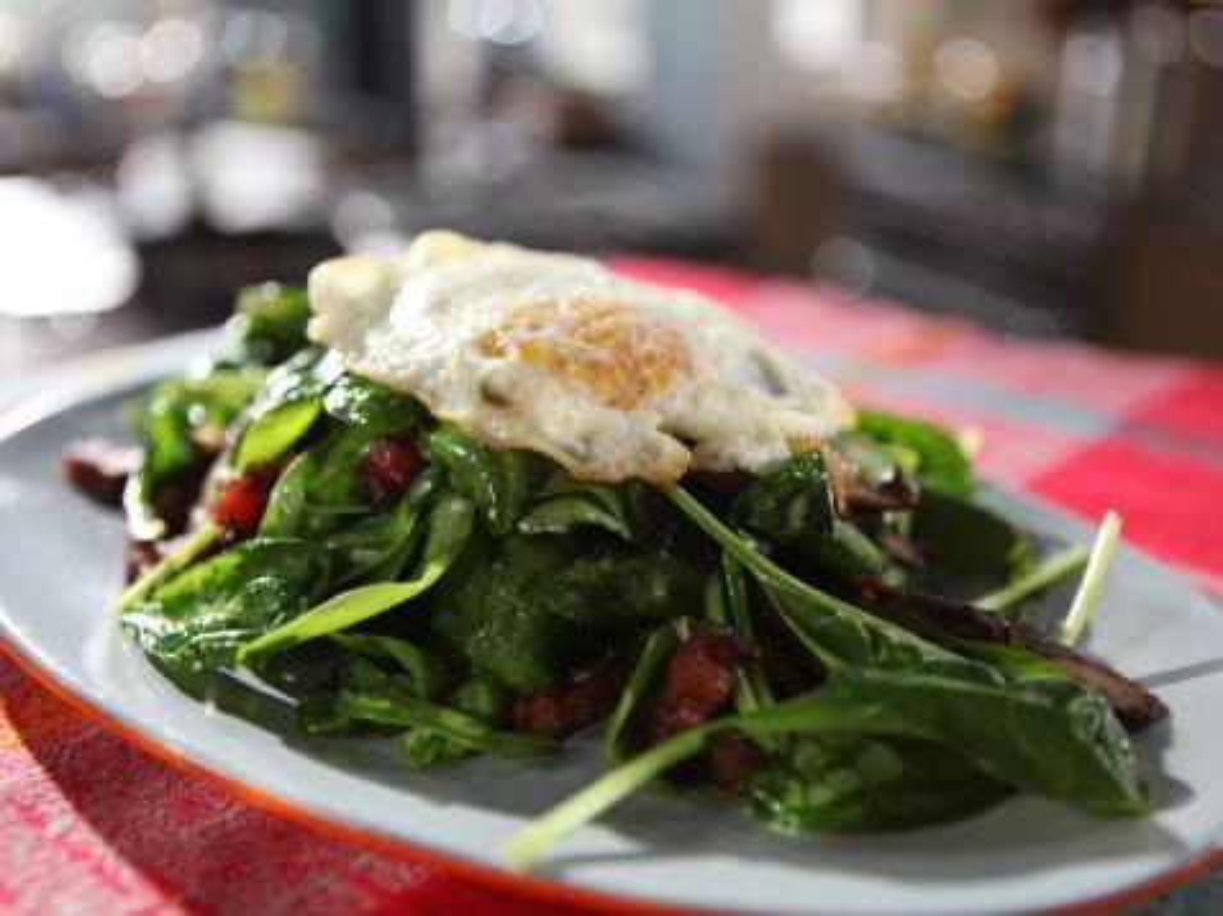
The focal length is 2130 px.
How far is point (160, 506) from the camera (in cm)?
45.8
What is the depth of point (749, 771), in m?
0.351
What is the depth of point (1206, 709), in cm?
37.2
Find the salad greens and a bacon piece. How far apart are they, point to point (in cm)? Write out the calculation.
Salad greens: pixel (619, 601), depth: about 38.8 cm
Bacon piece: pixel (1008, 635), depth: about 38.4 cm
Offset across the image: about 7.1 cm
Depth offset = 38.8 - 38.4 = 0.4 cm
Straight-line distance = sqrt(offset across the image^2 + depth offset^2) = sqrt(7.1^2 + 0.4^2) = 7.1 cm
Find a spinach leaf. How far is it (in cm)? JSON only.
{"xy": [906, 709], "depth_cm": 34.6}
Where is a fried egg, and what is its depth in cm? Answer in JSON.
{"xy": [573, 360], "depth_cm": 40.5}
